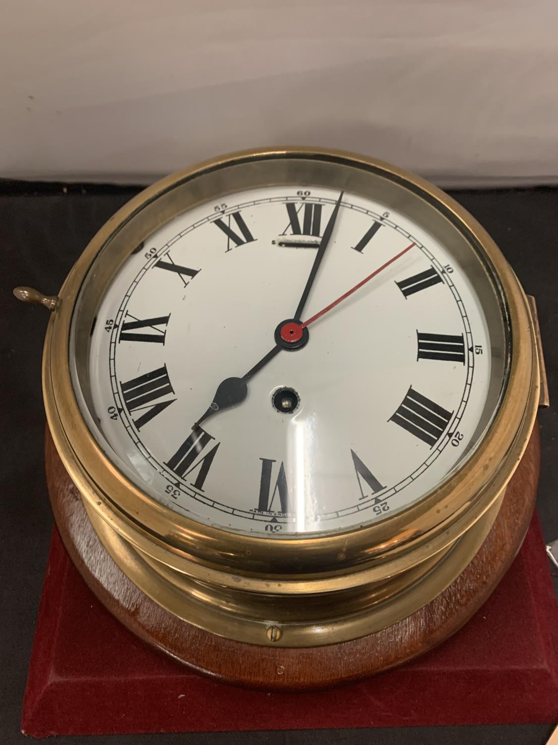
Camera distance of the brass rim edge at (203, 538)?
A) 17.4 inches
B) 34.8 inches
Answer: A
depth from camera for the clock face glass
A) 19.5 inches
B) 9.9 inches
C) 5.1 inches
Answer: A
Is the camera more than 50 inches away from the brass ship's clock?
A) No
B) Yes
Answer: A
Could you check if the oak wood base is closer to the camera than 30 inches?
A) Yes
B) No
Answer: A
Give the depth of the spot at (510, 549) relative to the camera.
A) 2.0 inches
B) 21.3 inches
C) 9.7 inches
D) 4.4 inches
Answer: B
